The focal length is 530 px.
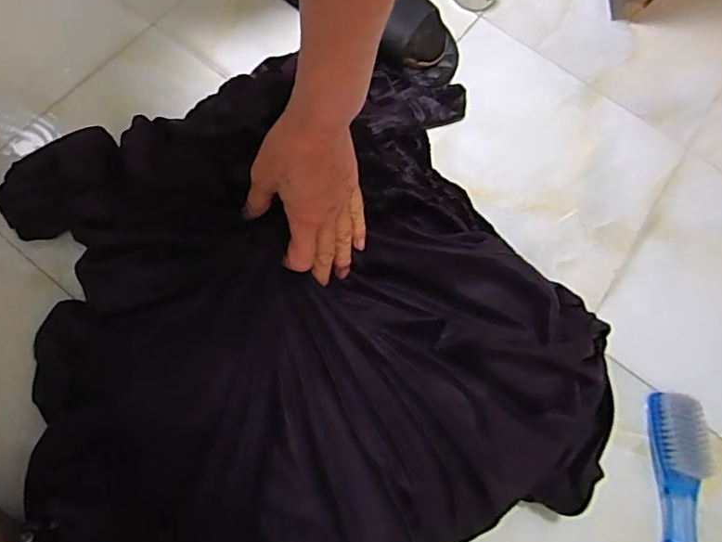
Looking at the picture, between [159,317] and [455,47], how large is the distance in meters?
0.490

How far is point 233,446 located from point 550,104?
55.4 centimetres

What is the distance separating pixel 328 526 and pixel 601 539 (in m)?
0.279

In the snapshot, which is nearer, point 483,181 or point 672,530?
point 672,530

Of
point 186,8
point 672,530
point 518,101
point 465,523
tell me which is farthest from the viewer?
point 518,101

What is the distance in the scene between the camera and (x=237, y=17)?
0.627 meters

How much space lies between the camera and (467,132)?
2.134 feet

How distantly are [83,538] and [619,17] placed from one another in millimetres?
847

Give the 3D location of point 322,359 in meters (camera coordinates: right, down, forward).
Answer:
(-0.035, 0.073, 0.444)

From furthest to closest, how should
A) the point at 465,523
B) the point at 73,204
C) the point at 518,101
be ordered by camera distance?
the point at 518,101, the point at 465,523, the point at 73,204

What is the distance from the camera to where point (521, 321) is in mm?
490

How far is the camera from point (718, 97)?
75.0cm

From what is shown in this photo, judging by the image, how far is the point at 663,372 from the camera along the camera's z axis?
69.0cm

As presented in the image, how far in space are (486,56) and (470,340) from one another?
15.43 inches

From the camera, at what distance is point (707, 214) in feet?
2.333

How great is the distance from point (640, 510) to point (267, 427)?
363 millimetres

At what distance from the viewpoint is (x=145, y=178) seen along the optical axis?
1.393 feet

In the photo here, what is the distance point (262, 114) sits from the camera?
0.442 meters

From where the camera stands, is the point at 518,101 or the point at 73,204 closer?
the point at 73,204

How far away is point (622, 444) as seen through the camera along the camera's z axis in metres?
0.572

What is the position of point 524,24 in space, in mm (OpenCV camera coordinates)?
(205, -321, 720)

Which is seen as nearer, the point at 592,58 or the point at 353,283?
the point at 353,283

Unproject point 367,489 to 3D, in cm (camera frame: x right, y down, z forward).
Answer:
(0.1, 16.7, 42.2)
